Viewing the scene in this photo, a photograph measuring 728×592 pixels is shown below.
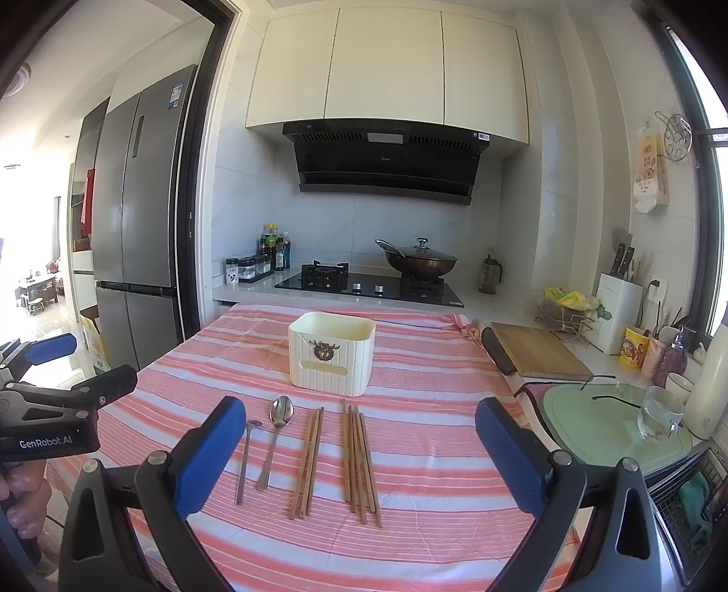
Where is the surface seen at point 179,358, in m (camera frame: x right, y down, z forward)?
(-0.453, 0.110, 0.595)

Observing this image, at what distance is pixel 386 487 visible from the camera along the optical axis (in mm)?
331

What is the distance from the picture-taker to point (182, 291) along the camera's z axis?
97.6 centimetres

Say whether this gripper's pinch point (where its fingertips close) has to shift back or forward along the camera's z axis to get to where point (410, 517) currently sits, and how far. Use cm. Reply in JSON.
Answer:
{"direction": "forward", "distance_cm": 15.2}

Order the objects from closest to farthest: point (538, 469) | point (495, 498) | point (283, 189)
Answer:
point (538, 469), point (495, 498), point (283, 189)

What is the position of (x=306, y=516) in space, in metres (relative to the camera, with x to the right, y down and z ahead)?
(-0.064, 0.246, 0.274)

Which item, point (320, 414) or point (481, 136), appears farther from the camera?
point (481, 136)

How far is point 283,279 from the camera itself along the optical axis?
1231mm

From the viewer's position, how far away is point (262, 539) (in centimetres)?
23.0

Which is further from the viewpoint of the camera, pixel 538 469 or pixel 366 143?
pixel 366 143

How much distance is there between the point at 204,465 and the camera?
0.238 feet

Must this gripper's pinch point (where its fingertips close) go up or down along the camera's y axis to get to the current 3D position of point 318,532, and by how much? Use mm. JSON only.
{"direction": "down", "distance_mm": 218}

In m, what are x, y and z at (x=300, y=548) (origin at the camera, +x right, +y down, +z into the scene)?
(-0.066, 0.262, 0.227)

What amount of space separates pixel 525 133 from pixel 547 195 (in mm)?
316

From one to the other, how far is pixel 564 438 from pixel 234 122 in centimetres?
144.6

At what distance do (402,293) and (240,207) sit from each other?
0.830 meters

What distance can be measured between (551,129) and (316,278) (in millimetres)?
1207

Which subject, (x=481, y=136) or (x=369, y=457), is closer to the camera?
(x=369, y=457)

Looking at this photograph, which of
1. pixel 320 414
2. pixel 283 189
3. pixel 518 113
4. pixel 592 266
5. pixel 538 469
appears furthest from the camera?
pixel 283 189

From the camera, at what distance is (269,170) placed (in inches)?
52.39

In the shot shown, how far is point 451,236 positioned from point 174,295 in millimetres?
1374

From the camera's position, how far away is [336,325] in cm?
62.5

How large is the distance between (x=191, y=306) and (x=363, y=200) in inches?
39.13

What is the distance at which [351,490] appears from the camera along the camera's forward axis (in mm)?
322

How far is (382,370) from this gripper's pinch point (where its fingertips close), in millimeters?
524

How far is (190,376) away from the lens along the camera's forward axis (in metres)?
0.530

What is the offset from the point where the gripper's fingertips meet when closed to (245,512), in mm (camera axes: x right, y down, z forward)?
(-143, 209, 134)
